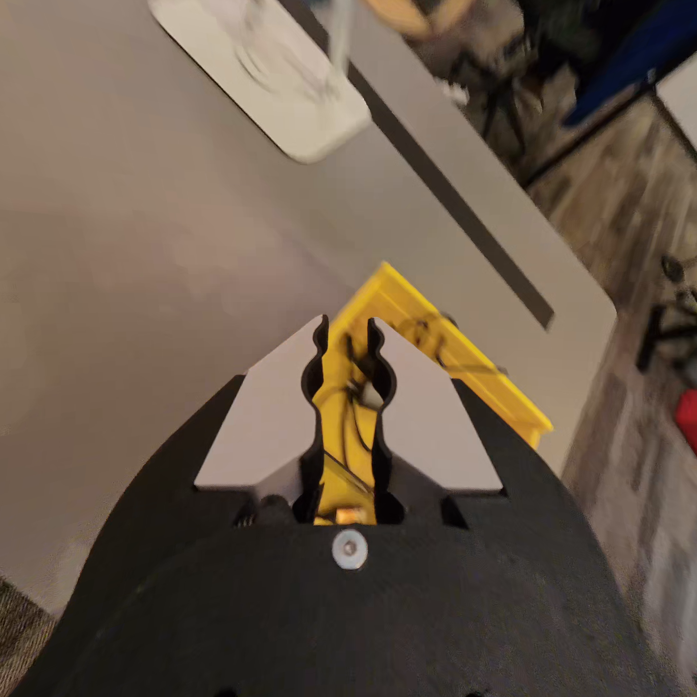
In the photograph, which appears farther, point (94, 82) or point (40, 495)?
point (94, 82)

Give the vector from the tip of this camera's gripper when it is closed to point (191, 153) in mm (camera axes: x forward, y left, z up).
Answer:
(153, 164, 189)

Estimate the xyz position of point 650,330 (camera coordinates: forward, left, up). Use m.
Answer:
(1.905, -1.966, 0.117)

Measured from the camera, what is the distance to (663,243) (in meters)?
2.33

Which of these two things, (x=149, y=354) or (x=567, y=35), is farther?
(x=567, y=35)

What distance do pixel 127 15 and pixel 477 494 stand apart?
527 millimetres

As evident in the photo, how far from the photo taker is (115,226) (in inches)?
10.39

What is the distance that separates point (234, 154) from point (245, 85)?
96 mm

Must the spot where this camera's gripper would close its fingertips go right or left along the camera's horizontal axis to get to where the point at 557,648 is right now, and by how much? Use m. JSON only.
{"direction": "right", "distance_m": 0.028}

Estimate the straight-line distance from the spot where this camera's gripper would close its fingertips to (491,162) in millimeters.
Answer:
525

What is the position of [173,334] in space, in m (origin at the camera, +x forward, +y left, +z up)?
(0.263, 0.157, 0.013)

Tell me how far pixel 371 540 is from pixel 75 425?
27.5cm

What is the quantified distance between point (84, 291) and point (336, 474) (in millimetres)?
273

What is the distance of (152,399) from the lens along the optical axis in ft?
0.81

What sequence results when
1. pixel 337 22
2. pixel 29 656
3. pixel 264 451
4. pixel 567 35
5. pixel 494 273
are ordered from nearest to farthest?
pixel 264 451 → pixel 337 22 → pixel 494 273 → pixel 29 656 → pixel 567 35

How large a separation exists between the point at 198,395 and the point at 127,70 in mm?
340

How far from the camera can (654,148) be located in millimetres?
2695

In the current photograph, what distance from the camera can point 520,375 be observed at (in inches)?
16.33

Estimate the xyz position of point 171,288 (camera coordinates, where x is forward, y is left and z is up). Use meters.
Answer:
(0.270, 0.164, 0.056)

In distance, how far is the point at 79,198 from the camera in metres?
0.26

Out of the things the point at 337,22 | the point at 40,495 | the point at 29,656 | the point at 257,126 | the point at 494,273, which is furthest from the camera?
the point at 29,656

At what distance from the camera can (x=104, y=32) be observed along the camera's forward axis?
29.7cm

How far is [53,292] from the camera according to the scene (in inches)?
9.31

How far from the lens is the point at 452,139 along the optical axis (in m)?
0.47

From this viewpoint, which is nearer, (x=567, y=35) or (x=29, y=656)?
(x=29, y=656)

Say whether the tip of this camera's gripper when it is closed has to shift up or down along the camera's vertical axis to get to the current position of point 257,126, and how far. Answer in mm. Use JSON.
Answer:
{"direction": "up", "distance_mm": 245}

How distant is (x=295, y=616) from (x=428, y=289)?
38.1cm
